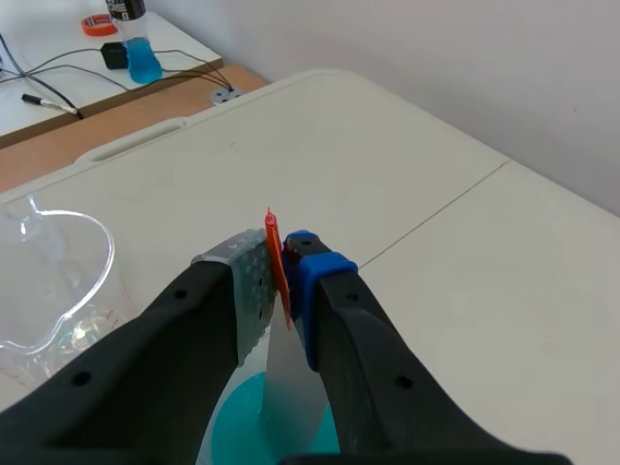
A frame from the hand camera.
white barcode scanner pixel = white barcode scanner not found
cream folding table (x, y) = <424, 197>
viewer distance to the spot at pixel <344, 206> = 38 centimeters
pixel of the blue solution = <239, 438>
